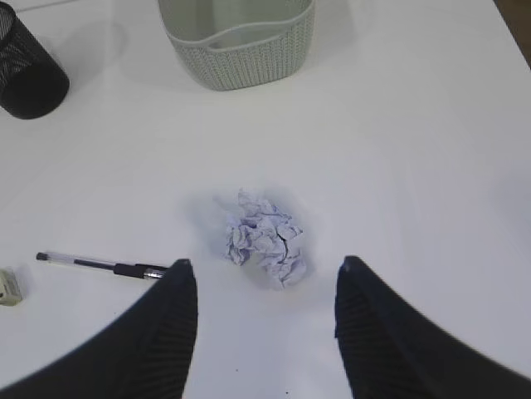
how far do my fingers have to go to hit the basket near x=241, y=58, each way
In centimetres, please. A rough figure will do.
1 cm left, then 2 cm up, then 31 cm forward
Quick one: fingertip distance to the waste paper near x=264, y=237? In centimetres, please. A rough figure will do.
21 cm
